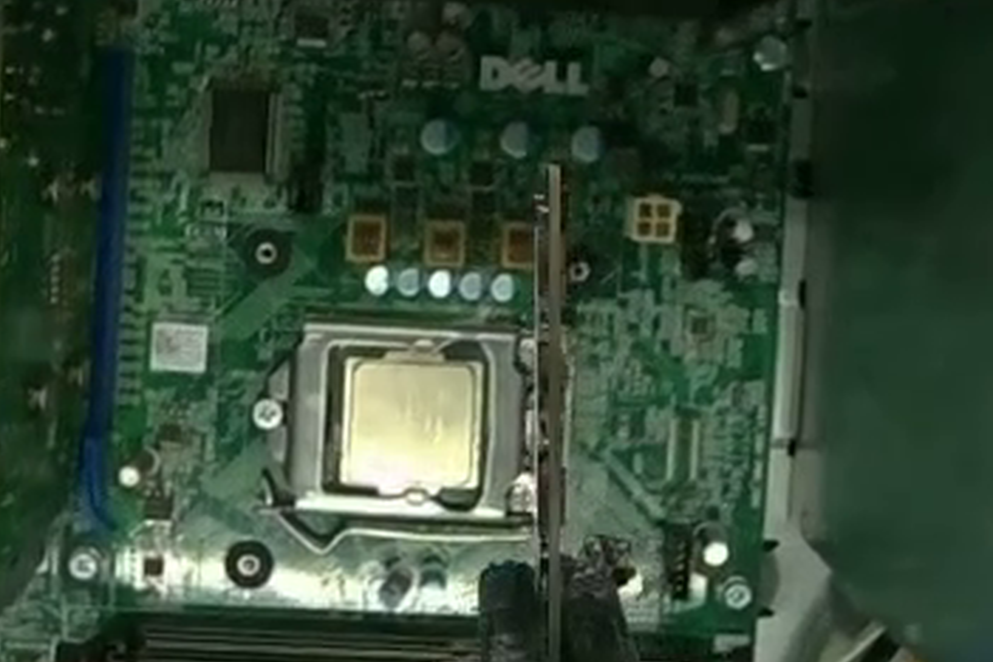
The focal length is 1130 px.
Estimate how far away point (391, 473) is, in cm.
26.6
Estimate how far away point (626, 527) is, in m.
0.275
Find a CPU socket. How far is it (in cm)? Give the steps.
Position in the image: (403, 425)
Edge pixels: (393, 519), (400, 327)
Size in the image = √((400 − 393)² + (519 − 327)²) = 192 px
Physical size ≈ 4.6 cm
Distance from the camera = focal length × physical size / size in the image = 1130 × 4.6 / 192 = 27.1 cm
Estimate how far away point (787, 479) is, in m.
0.285
